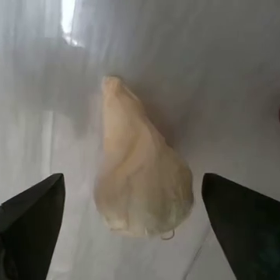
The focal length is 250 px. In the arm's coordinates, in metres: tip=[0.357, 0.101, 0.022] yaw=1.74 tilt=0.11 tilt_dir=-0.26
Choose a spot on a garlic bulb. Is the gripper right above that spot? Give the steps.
Garlic bulb: at (141, 175)
Going straight down, the gripper lands at: (133, 186)
Offset right in the image ≈ 0.004 m
Offset up in the image ≈ 0.004 m
Image right, in the arm's axes = (cos(yaw), sin(yaw)) = (cos(1.74), sin(1.74)) = (-0.168, 0.986)
Image up, in the arm's axes = (-sin(yaw), cos(yaw)) = (-0.986, -0.168)
Move = offset right × image right + offset up × image up = 0.004 × (-0.168, 0.986) + 0.004 × (-0.986, -0.168) = (-0.005, 0.003) m
Goal = tip + move = (0.357, 0.101) + (-0.005, 0.003) = (0.352, 0.104) m
Distance to move = √((-0.005)² + 0.003²) = 0.006 m
Lined up (within 0.02 m)? 0.006 < 0.02, so yes
